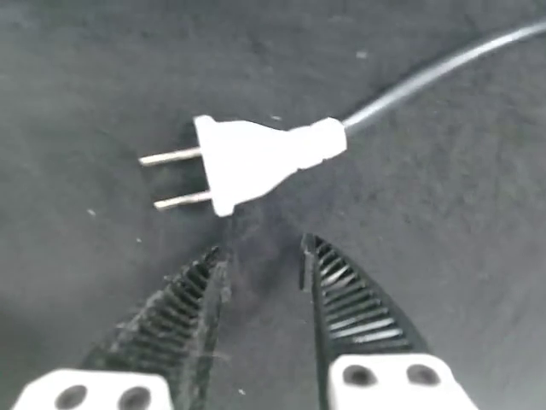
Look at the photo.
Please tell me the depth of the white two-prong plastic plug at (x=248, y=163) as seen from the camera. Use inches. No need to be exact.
4 in

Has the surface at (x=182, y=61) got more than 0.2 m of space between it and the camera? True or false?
false

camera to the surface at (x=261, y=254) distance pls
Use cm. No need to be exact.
12 cm

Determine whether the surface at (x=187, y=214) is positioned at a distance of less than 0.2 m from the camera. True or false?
true

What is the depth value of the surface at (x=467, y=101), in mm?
122 mm

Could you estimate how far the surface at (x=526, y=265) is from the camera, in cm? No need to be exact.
17 cm

